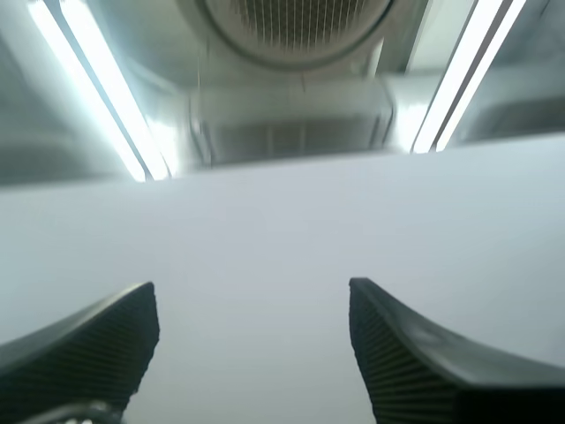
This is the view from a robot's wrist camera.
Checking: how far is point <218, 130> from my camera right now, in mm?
1661 millimeters
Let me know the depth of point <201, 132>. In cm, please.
164 centimeters
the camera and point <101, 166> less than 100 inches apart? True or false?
True
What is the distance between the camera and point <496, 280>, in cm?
55 centimeters
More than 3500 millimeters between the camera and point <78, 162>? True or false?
False
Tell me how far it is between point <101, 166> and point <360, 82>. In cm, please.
151 centimeters
